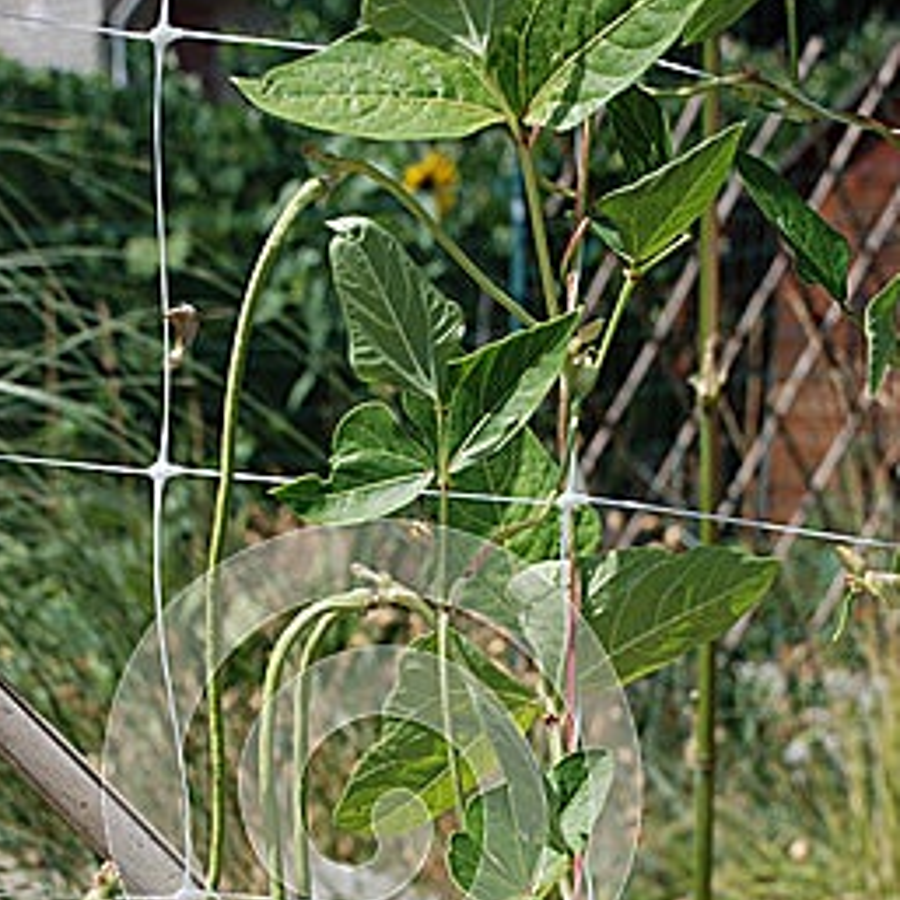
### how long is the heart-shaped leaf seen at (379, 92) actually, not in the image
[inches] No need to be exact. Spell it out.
four inches

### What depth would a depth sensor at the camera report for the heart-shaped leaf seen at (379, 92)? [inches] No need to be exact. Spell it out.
forty-seven inches

